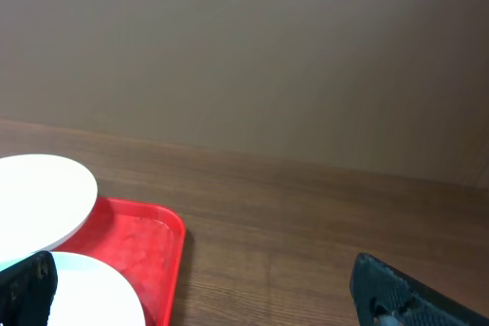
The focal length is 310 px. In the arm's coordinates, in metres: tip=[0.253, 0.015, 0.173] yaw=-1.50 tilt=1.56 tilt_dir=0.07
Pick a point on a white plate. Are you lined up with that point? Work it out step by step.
White plate: at (34, 210)
Going straight down, the gripper lands: below the picture
Error right in the picture ≈ -0.193 m
Error up in the picture ≈ 0.242 m
Picture right, in the arm's axes = (cos(yaw), sin(yaw)) = (cos(-1.50), sin(-1.50)) = (0.071, -0.997)
Picture up, in the arm's axes = (-sin(yaw), cos(yaw)) = (0.997, 0.071)
Move = error right * picture right + error up * picture up = -0.193 * (0.071, -0.997) + 0.242 * (0.997, 0.071) = (0.228, 0.210) m
Target = tip + move = (0.253, 0.015) + (0.228, 0.210) = (0.481, 0.225) m
Length of the move = sqrt(0.228^2 + 0.210^2) = 0.310 m
Lined up (within 0.02 m)? 0.310 >= 0.02, so no
